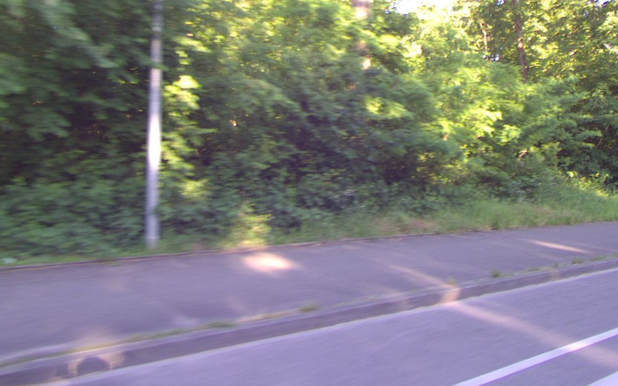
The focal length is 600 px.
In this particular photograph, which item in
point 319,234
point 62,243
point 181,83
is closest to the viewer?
point 62,243

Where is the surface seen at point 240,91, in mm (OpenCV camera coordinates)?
(-1254, -1776, 10814)

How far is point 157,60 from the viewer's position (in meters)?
9.99

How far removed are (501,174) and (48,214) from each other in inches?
527

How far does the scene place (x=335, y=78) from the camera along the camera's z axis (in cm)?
1247

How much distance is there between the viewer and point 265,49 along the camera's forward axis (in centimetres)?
1239

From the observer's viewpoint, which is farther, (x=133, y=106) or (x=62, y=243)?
(x=133, y=106)

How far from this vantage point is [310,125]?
12446 millimetres

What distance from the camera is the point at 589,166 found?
84.7 feet

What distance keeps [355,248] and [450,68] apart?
27.6ft

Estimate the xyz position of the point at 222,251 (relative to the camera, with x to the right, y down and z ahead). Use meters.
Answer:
(-1.38, 0.89, 9.48)

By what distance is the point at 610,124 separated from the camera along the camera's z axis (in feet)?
84.7

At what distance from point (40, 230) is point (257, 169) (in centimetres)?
503

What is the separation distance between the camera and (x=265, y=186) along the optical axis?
39.4 ft

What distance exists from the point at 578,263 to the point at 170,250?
21.9ft

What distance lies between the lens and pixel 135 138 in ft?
35.9

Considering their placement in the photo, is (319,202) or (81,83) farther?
(319,202)

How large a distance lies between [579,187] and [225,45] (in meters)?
14.6

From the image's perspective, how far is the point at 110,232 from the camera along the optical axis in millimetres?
9397

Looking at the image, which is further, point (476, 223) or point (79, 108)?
point (476, 223)

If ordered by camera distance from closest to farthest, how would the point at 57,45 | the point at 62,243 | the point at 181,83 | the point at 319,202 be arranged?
1. the point at 57,45
2. the point at 62,243
3. the point at 181,83
4. the point at 319,202

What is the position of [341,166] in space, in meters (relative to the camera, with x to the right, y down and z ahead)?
(0.71, -0.56, 13.29)

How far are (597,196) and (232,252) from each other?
15.8 meters
